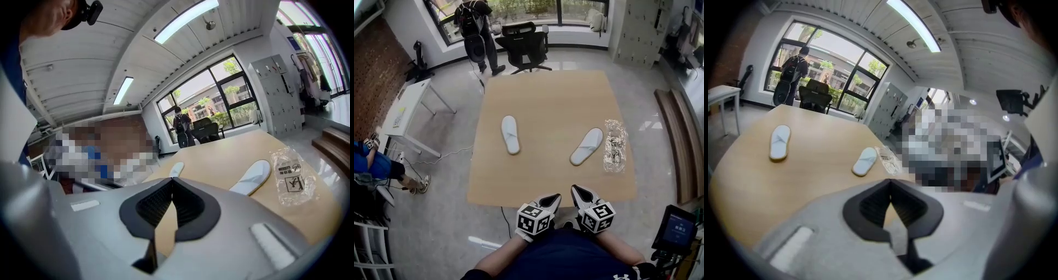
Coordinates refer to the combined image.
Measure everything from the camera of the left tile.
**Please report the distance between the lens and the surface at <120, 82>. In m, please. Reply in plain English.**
The photo places the surface at <120, 82> at a depth of 1.78 meters.

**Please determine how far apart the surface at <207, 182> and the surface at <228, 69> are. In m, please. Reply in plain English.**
The estimated distance from the surface at <228, 69> to the surface at <207, 182> is 3.06 meters.

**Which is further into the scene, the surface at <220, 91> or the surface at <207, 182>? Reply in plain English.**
Of the surface at <220, 91> and the surface at <207, 182>, the more remote from the camera is the surface at <220, 91>.

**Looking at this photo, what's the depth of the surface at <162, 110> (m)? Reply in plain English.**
The surface at <162, 110> lies at roughly 3.66 meters from the camera.

